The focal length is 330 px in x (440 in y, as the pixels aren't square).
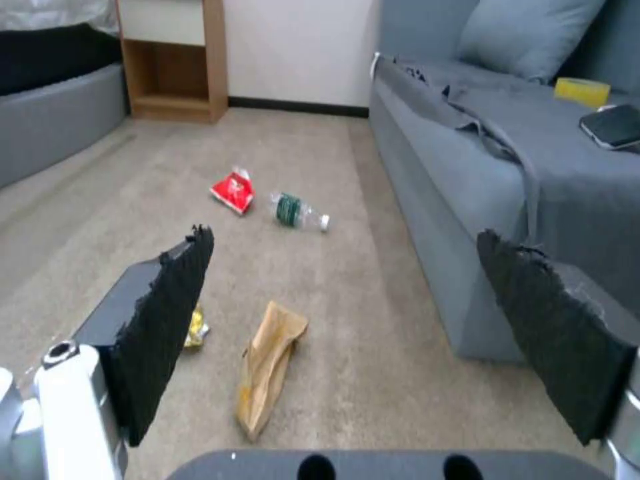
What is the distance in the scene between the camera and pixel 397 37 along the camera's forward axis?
63.52 inches

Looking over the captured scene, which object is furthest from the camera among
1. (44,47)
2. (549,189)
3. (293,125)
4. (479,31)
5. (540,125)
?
(293,125)

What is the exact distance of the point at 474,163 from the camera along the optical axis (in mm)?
546

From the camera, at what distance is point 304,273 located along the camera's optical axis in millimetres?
782

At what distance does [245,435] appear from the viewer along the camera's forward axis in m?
0.482

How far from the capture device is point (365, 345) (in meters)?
0.628

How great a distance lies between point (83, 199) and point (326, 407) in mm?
886

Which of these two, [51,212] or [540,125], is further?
[51,212]

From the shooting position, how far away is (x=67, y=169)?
1.099 metres

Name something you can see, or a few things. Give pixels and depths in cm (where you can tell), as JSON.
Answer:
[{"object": "red snack packet", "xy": [234, 191], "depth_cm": 98.4}, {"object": "green label", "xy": [287, 209], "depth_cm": 90.4}, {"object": "yellow-brown wrapper", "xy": [195, 327]}]

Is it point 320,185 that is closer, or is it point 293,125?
point 320,185

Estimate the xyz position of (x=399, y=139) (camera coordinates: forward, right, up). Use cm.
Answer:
(107.6, 25.8, 25.5)

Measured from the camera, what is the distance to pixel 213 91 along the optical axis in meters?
1.592

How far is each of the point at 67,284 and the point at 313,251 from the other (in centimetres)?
54.8

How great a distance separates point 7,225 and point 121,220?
265 mm

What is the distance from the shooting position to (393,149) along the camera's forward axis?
116.0 cm

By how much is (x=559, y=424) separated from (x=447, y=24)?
145.8 centimetres

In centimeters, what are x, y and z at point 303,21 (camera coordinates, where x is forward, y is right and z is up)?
(170.0, -9.5, 87.1)
